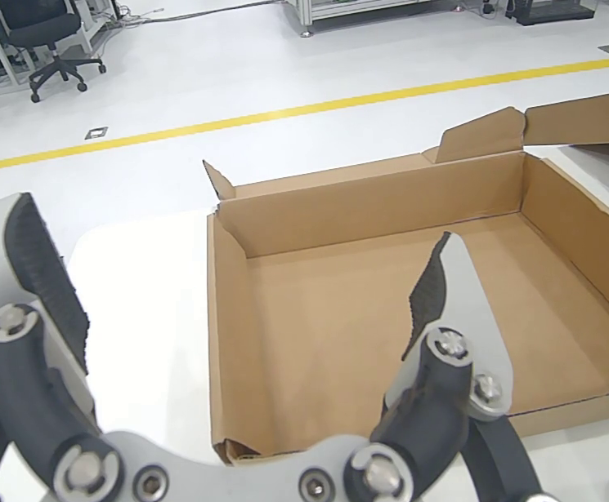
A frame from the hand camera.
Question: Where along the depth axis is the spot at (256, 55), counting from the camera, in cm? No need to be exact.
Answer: 264

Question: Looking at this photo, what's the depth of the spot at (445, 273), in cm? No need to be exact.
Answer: 11

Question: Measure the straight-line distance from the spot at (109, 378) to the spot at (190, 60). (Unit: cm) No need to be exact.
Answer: 287

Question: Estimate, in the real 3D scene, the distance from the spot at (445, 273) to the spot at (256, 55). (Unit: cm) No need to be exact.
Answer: 291

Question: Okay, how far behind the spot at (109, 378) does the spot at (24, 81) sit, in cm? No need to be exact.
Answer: 240

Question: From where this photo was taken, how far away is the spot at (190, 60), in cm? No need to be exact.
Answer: 268

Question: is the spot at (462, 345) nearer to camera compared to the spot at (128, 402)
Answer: yes

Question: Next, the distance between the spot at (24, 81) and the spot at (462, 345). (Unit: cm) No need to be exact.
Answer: 379

